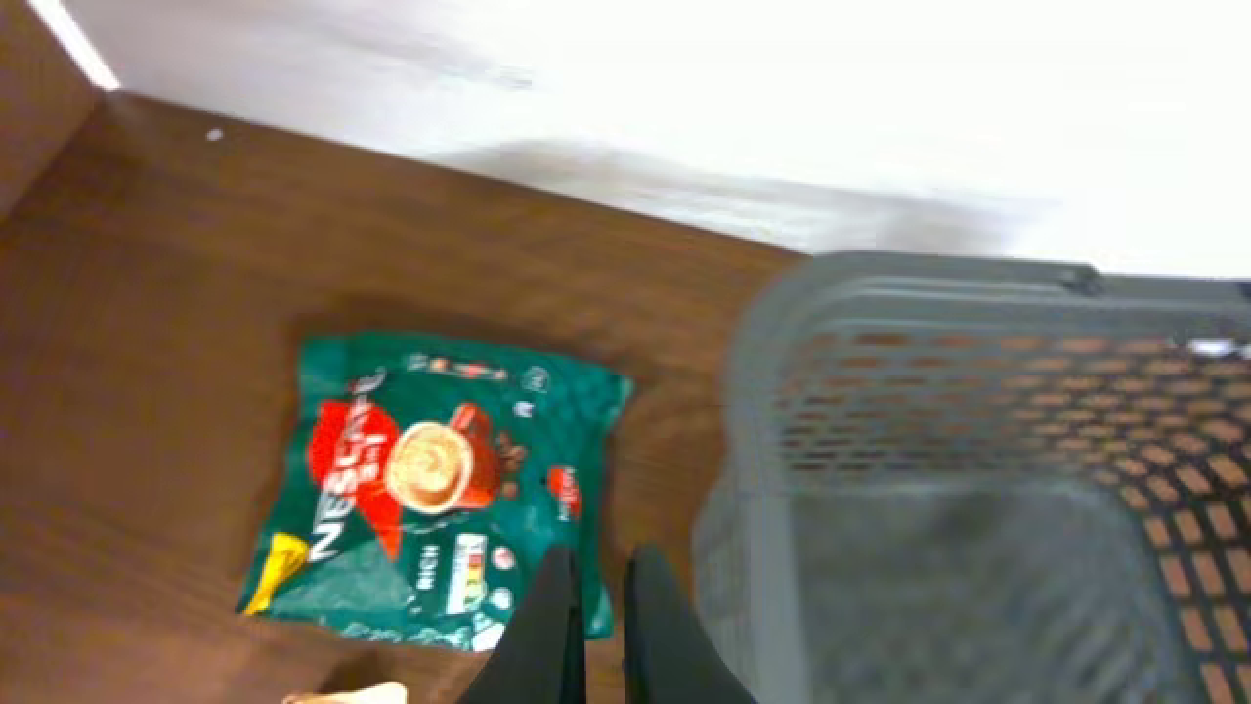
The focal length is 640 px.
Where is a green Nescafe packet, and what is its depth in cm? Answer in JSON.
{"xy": [431, 489], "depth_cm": 39.8}
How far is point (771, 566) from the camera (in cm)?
20.6
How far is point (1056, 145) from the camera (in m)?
0.455
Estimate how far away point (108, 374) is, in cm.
48.1
